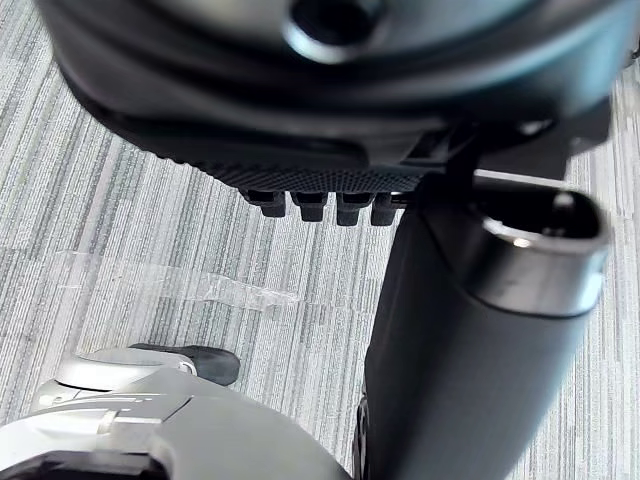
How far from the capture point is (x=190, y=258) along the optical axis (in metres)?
0.59

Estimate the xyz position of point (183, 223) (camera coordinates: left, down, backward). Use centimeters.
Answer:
(29.9, -6.6, -59.8)

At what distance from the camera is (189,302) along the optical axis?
58.1 centimetres

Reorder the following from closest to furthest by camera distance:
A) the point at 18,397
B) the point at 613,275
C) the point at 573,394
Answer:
the point at 18,397, the point at 573,394, the point at 613,275

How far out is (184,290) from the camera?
58.1 cm

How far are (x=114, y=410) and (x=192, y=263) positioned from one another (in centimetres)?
48.8

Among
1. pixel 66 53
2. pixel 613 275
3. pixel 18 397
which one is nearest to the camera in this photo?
pixel 66 53

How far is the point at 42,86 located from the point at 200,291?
504 millimetres

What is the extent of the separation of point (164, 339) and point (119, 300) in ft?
0.35

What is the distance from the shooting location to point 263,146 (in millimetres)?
53

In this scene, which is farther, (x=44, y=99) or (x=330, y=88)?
(x=44, y=99)

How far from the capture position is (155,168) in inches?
23.53

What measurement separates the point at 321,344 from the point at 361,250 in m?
0.23

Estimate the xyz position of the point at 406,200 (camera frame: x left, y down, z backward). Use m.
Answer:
(-0.019, -0.014, -0.077)

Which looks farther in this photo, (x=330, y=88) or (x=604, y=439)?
(x=604, y=439)

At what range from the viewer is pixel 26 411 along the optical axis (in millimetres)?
490

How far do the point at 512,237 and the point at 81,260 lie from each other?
694 millimetres

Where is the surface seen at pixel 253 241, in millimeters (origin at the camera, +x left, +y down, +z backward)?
(168, -31, -631)

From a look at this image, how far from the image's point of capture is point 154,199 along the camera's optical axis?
58.9 cm

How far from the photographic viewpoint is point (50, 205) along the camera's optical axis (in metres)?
0.54

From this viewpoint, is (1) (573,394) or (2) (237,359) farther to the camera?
(1) (573,394)

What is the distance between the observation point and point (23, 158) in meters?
0.54

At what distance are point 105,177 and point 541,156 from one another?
717 millimetres
